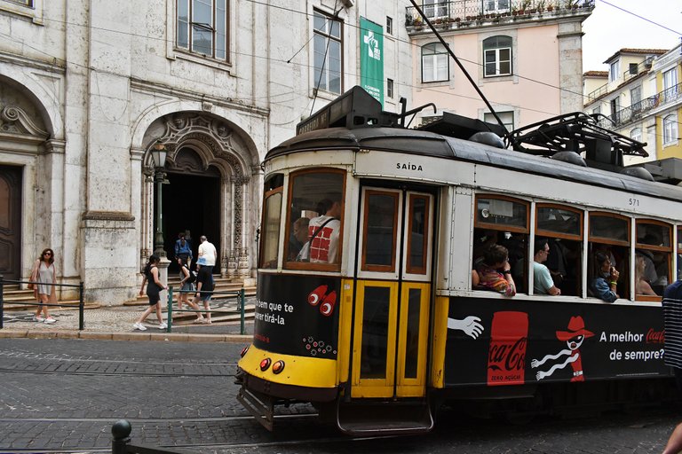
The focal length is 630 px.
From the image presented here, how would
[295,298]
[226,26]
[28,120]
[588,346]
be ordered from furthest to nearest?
[226,26] → [28,120] → [588,346] → [295,298]

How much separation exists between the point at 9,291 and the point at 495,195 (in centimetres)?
1284

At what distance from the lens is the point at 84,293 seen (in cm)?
1541

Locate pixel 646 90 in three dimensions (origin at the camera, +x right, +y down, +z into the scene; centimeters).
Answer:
(2247, -1008, 4609)

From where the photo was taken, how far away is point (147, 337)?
1185cm

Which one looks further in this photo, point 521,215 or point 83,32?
point 83,32

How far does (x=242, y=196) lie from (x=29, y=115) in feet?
21.1

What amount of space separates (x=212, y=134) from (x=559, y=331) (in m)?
14.2

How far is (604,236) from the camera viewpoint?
6.81 m

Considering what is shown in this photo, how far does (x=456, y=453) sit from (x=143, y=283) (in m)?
12.1

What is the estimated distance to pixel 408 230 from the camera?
566cm

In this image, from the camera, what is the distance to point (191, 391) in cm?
757

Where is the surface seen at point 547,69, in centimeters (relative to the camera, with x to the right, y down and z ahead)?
(882, -673, 2680)

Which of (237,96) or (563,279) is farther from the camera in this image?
(237,96)

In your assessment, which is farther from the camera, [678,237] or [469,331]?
[678,237]

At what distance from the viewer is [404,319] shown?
5.55 meters

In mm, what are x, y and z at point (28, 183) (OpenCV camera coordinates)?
(-7647, -1055, 15375)

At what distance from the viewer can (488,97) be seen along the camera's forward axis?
90.0 feet

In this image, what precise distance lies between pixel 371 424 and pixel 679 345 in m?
2.49

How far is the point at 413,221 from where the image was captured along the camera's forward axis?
5.68 meters

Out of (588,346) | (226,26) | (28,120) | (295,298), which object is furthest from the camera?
(226,26)

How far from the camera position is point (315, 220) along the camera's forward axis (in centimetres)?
566

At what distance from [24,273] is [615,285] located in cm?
1361
